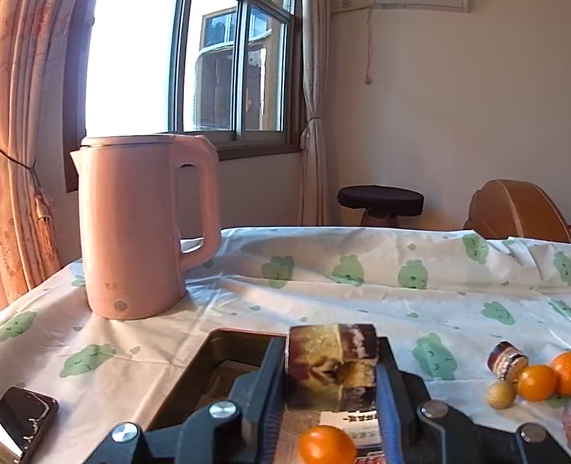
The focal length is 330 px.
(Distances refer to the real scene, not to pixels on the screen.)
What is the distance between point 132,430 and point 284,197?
7.418ft

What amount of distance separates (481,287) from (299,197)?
6.944 feet

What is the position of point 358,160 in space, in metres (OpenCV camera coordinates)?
(0.581, -0.588, 2.598)

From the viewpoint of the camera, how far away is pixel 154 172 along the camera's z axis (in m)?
0.35

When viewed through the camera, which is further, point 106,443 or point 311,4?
point 311,4

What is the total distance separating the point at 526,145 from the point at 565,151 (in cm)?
34.6

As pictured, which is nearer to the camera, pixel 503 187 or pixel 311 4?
pixel 503 187

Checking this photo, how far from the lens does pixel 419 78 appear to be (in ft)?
7.29

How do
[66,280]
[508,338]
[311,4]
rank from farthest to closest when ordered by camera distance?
[311,4] > [66,280] > [508,338]

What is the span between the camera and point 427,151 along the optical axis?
92.31 inches

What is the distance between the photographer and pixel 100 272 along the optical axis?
1.149ft

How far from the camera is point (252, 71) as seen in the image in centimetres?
197.2

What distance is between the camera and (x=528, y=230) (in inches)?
43.74

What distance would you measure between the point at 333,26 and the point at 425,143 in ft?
4.15

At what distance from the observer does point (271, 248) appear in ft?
1.56

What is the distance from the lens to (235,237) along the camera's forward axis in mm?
496

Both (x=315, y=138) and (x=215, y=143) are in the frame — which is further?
(x=315, y=138)

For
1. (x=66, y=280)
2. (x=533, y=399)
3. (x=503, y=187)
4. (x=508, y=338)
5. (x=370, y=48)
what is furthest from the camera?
(x=370, y=48)

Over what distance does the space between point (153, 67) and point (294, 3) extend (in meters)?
1.45

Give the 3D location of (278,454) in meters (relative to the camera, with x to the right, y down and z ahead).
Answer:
(-0.010, 0.151, 0.190)

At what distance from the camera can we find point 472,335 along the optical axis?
310 mm

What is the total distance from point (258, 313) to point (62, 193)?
88.6 cm

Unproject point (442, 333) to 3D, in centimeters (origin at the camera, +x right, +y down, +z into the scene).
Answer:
(16.7, 10.8, 31.4)
